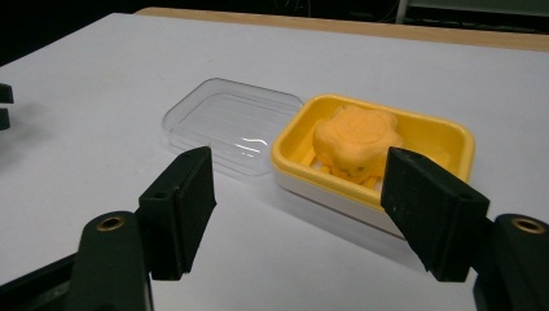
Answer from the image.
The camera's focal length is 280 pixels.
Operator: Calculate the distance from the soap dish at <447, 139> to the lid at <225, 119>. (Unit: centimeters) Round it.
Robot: 20 cm
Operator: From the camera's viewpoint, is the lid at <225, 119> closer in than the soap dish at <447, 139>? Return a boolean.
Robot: False
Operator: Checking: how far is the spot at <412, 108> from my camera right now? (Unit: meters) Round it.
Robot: 0.28 m
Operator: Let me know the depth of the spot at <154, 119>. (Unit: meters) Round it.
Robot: 0.32 m
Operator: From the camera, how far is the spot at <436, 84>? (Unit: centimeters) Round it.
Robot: 30 cm
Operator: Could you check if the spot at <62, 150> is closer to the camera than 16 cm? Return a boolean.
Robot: False
